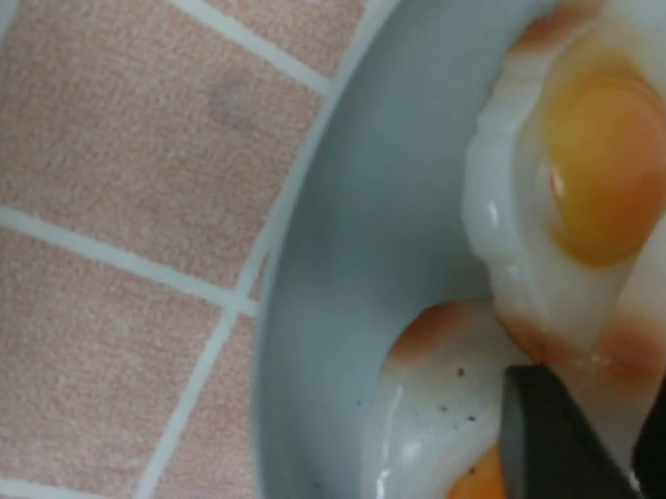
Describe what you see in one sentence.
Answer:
Fried eggs with browned edges sit on a pale grey-blue plate on a pinkish-brown tiled surface with white lines, with dark gripper fingers at the lower right.
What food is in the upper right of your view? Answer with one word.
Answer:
Egg
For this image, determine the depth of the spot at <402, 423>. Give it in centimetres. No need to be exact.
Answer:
12 centimeters.
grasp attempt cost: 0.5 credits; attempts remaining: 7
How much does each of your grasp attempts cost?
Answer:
0.5 credits
